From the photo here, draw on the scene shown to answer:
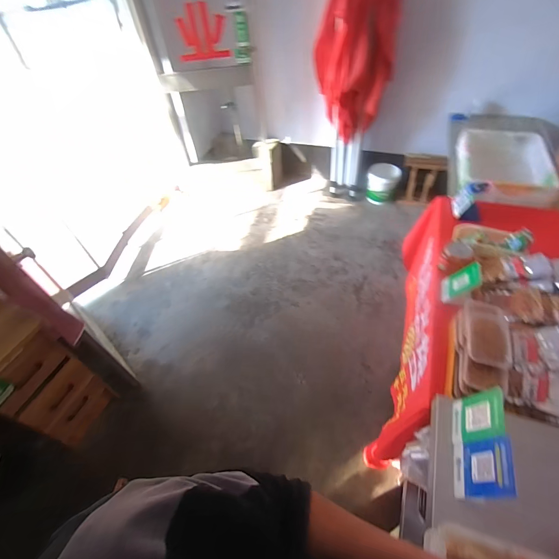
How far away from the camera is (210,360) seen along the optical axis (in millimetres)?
1903

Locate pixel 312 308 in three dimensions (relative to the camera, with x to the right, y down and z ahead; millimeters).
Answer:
(232, 210, 2148)

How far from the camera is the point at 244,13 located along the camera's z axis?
7.383 feet

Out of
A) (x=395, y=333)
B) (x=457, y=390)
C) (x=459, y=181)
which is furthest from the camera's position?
(x=395, y=333)

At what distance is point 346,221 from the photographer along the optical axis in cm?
282.9

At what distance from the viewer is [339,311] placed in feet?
6.96

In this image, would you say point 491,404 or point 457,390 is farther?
point 457,390

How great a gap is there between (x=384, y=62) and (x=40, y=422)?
294.0 centimetres

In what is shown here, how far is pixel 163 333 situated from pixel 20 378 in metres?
0.93

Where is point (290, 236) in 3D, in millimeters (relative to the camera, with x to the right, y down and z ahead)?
(98, -360, 2730)

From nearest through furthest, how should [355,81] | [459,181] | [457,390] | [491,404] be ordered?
[491,404] → [457,390] → [459,181] → [355,81]

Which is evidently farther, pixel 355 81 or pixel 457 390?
pixel 355 81

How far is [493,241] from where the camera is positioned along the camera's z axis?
4.419 feet

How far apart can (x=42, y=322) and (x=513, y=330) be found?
1817 millimetres

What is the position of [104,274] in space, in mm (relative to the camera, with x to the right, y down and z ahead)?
(-1385, -29, 2490)

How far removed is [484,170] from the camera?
1.93 meters

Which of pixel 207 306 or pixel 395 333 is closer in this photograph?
pixel 395 333

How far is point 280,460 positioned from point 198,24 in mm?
2854

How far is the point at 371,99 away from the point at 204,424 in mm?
2483

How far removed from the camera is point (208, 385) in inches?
71.17

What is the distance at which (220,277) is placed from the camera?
2.51 meters

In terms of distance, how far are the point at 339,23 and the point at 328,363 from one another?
213.0 centimetres

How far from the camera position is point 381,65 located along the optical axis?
2204mm
